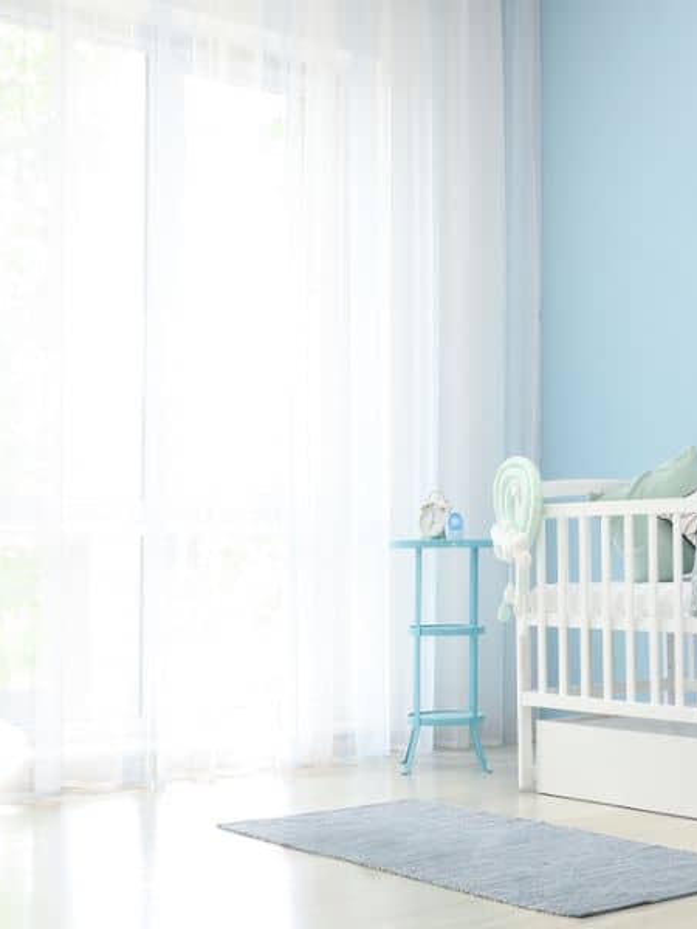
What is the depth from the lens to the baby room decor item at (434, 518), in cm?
405.9
